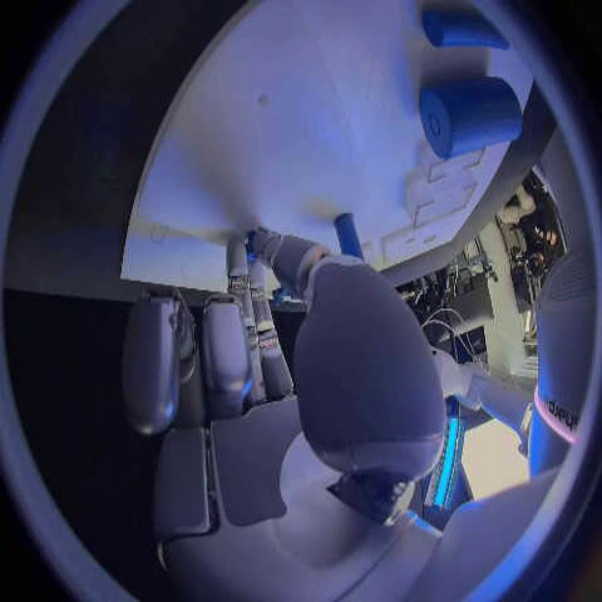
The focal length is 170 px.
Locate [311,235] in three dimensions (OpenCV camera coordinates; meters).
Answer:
(0.013, -0.048, 0.151)

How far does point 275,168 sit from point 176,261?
0.408 feet

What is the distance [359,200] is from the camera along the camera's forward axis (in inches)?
4.71

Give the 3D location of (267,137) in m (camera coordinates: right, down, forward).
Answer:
(-0.014, -0.061, 0.064)

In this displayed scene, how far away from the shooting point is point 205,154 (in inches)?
2.44

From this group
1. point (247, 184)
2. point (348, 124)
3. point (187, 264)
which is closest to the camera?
point (348, 124)

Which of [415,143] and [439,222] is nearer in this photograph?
[415,143]

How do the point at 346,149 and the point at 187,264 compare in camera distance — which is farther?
the point at 187,264

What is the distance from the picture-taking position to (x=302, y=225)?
13.3 cm

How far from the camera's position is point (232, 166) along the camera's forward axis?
0.073m

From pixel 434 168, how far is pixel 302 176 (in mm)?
99

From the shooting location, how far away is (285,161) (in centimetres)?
7.8

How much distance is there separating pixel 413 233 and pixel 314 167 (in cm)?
18.0

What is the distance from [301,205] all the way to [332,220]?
1.44 inches

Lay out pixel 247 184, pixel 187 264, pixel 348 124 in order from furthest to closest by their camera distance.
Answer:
pixel 187 264
pixel 247 184
pixel 348 124

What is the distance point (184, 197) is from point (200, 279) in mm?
125

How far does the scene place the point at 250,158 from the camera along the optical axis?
0.072m

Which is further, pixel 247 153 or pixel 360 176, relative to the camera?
pixel 360 176

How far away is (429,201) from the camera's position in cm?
11.0

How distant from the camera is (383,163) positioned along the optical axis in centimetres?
8.9

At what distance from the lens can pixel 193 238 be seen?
0.381 ft

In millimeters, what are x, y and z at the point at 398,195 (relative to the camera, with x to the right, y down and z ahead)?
(88, -73, 122)

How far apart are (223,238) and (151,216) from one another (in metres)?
0.058
